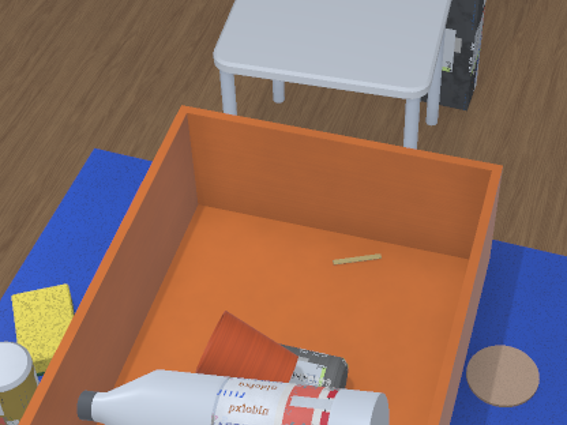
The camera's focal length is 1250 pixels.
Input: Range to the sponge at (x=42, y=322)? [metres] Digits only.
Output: 1.50
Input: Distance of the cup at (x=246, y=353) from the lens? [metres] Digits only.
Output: 1.34
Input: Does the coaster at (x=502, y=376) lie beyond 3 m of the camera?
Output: no
